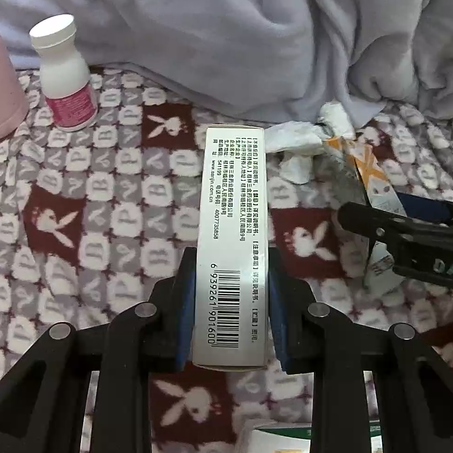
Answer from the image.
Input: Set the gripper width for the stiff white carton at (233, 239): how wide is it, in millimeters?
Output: approximately 27 mm
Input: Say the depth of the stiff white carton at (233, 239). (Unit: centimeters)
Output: approximately 10.8 cm
